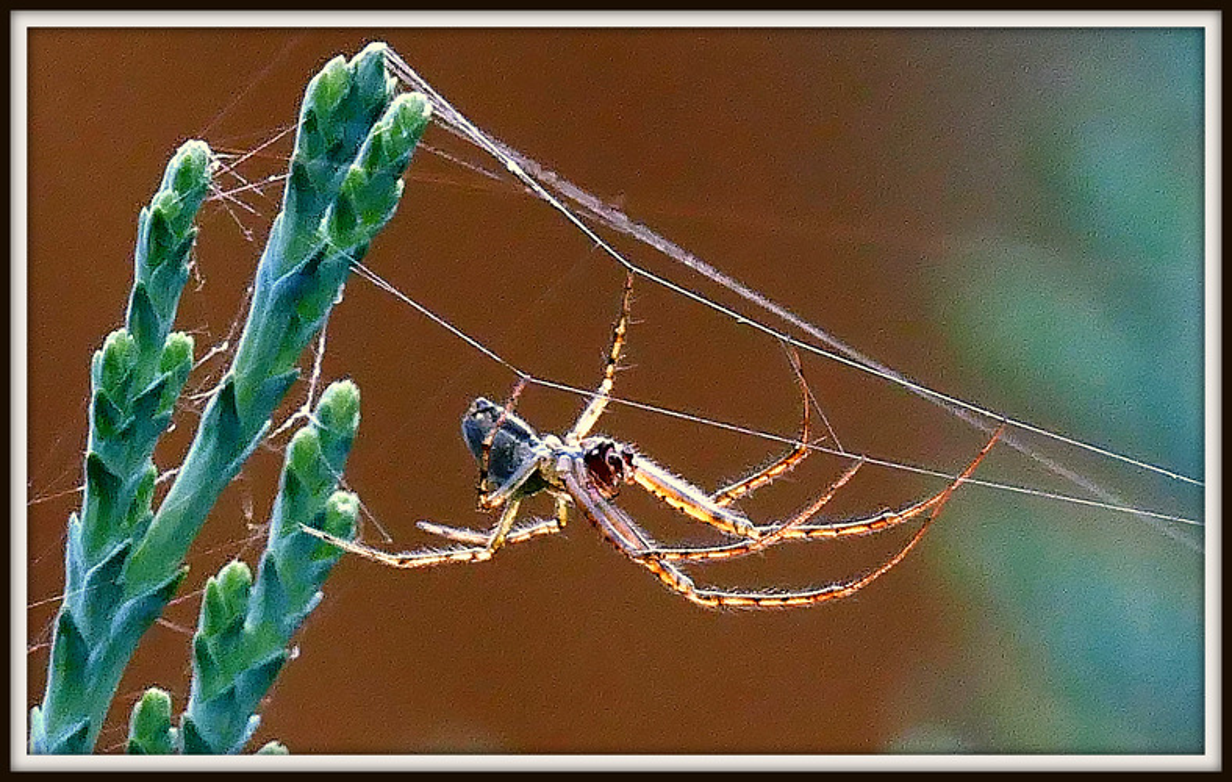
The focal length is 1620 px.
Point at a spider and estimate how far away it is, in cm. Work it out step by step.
Pixel: (626, 466)
Opposite edges: (307, 529), (926, 529)
Apparent span = 926 - 307 = 619 px
Physical span ≈ 2.4 cm
Depth = focal length × physical span / apparent span = 1620 × 2.4 / 619 = 6.3 cm
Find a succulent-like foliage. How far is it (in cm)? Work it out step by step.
Pixel: (224, 438)
Opposite edges: (86, 751), (374, 44)
Apparent span = √((374 - 86)² + (751 - 44)²) = 763 px
Physical span ≈ 2.3 cm
Depth = focal length × physical span / apparent span = 1620 × 2.3 / 763 = 4.9 cm
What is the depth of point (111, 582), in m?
0.049
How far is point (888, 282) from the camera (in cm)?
9.1
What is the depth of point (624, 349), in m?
0.061
